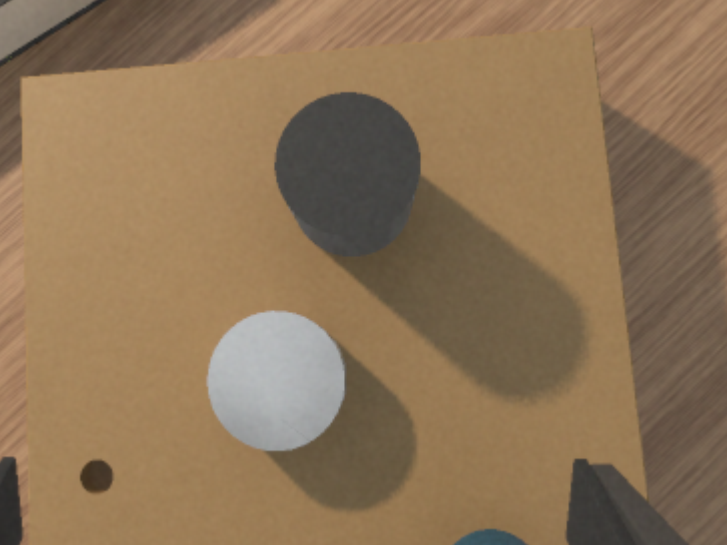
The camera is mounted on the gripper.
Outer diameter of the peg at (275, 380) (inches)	1.2in
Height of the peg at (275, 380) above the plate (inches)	0.7in
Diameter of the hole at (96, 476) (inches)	0.3in
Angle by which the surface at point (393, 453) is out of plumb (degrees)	90°
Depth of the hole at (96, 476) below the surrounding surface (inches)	0.3in
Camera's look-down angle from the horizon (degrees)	85°
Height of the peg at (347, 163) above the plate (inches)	1.6in
